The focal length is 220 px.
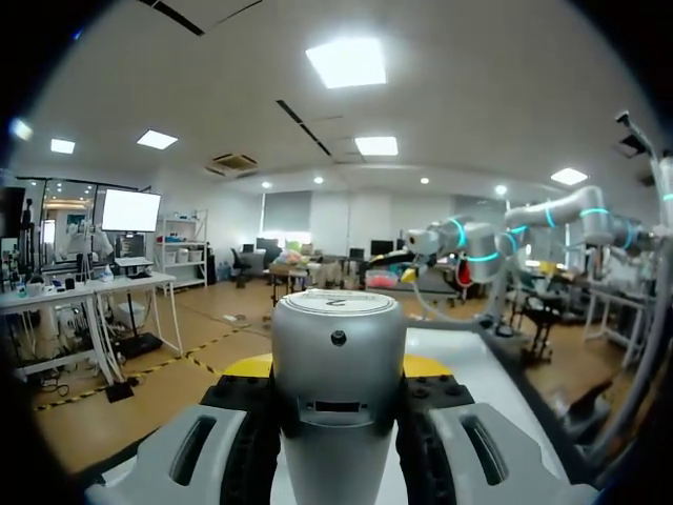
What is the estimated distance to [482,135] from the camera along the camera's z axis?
2.188m

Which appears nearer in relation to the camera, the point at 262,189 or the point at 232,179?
the point at 232,179

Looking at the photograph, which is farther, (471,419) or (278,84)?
(278,84)

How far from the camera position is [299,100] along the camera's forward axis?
197.2cm

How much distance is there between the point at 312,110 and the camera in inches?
86.65

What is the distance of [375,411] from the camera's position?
69mm

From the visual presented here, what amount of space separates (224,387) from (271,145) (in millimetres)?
3790

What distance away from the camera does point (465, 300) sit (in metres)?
4.303

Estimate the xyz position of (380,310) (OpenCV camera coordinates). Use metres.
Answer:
(0.014, 0.018, 0.077)

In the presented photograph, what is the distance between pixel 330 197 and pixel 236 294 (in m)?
3.144

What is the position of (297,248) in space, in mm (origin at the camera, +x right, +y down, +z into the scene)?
(-520, -134, 2571)

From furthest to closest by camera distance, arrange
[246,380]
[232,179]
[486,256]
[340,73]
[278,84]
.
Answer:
[232,179]
[278,84]
[340,73]
[486,256]
[246,380]

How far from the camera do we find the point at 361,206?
5.227m

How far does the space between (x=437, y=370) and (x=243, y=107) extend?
2908 mm

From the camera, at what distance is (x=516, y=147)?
2155mm

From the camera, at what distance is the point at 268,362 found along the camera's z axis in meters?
0.091

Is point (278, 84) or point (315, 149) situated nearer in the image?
point (278, 84)

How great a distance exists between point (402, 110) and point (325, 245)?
148.48 inches

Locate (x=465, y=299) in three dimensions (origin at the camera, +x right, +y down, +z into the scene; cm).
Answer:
(274.8, 86.8, 436.6)

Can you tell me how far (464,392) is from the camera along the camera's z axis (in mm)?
64

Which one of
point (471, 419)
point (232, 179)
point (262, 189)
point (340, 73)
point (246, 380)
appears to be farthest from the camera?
point (262, 189)

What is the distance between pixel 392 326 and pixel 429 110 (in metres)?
2.754

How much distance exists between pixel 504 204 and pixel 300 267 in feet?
17.258
